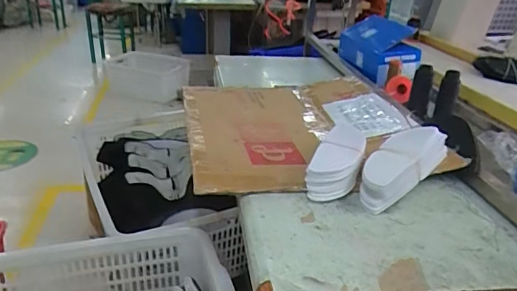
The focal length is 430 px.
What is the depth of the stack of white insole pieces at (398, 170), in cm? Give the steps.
Opposite edges: (362, 204), (446, 134)
Physical size ~ 18.7 cm
Size in pixels = sqrt((446 - 362)**2 + (204 - 134)**2) = 109 px
Depth = focal length * physical size / size in pixels = 430 * 18.7 / 109 = 73.8 cm
